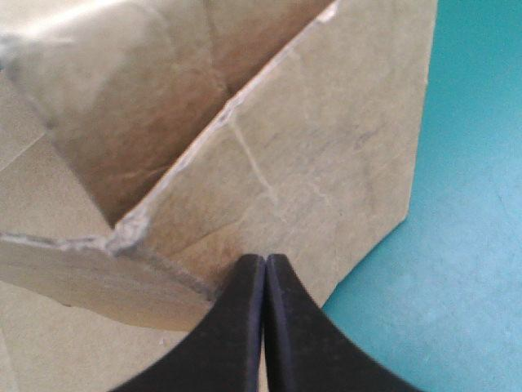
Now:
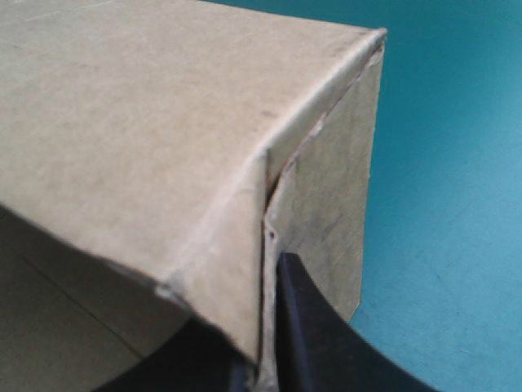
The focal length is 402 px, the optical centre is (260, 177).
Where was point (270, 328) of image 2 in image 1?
moved
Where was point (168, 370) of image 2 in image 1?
on the gripper
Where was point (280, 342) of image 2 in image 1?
on the gripper
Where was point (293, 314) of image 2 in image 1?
on the gripper
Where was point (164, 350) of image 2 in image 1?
on the gripper
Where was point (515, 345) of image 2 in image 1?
out of view
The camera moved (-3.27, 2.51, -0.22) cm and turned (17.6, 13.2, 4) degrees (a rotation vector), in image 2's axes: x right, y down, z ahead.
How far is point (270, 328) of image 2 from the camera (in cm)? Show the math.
In image 1: it moved, so can't triangulate
Estimated depth ~ 8.9 cm
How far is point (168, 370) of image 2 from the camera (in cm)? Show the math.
In image 1: it moves with the camera, so can't triangulate
Estimated depth ~ 6.4 cm
